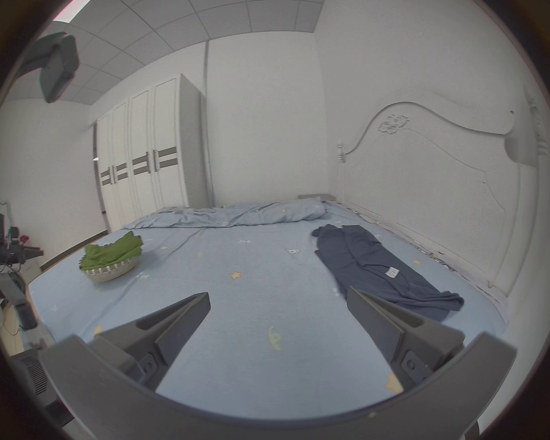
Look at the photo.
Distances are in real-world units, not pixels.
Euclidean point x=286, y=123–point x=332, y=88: 26.5 inches
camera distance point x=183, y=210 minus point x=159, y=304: 30.6 inches
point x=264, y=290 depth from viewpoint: 14.3 inches
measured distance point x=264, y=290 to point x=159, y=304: 11.2 inches
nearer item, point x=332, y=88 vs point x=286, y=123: point x=332, y=88
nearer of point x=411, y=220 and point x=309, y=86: point x=411, y=220
